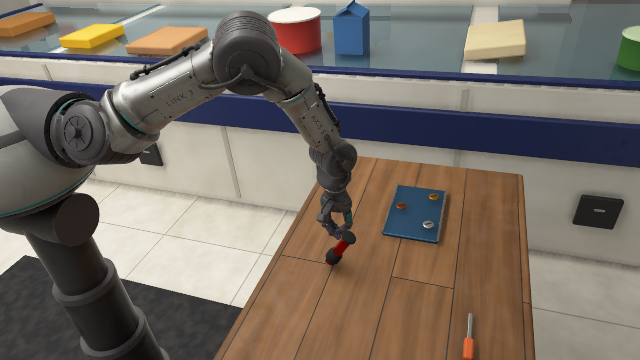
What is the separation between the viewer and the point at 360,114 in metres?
1.951

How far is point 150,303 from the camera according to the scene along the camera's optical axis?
198.7 cm

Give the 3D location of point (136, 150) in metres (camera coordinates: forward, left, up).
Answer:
(0.600, 0.256, 0.041)

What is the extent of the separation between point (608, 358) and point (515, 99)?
41.22 inches

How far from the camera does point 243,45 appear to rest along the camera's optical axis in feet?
1.669

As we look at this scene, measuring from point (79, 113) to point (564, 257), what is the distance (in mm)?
2149

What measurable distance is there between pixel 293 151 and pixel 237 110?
13.74 inches

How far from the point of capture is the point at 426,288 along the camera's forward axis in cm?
96.1

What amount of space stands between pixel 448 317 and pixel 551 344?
1.087m

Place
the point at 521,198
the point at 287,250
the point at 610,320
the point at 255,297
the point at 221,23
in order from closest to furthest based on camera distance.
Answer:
the point at 221,23 → the point at 255,297 → the point at 287,250 → the point at 521,198 → the point at 610,320

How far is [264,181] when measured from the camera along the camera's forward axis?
2.418m

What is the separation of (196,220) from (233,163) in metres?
0.409

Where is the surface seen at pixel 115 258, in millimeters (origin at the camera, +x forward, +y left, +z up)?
(2285, 1085, -416)

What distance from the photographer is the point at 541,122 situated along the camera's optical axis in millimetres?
1709

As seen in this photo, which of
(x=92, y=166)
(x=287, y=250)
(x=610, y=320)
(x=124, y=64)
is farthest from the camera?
(x=124, y=64)

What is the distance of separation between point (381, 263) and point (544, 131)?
1095 millimetres

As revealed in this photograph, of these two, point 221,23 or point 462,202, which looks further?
point 462,202

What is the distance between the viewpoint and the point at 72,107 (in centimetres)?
58.6

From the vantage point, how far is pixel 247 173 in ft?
7.958

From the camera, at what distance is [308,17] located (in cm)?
205.1

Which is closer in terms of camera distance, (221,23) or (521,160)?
(221,23)

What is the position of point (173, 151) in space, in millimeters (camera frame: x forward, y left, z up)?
(2519, 856, 167)

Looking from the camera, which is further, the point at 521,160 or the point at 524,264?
the point at 521,160
